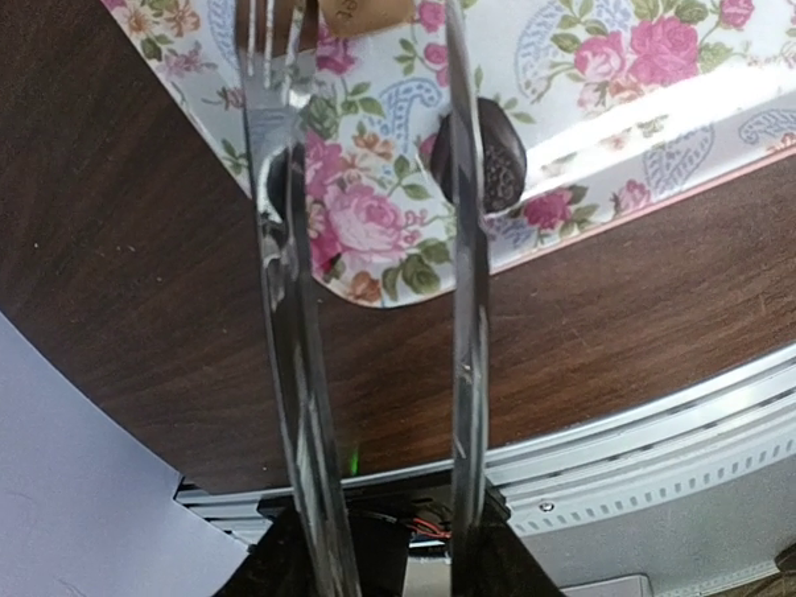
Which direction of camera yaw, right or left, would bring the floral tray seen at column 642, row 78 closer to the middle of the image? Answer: Right.
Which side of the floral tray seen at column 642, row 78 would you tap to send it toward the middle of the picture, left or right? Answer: Right.
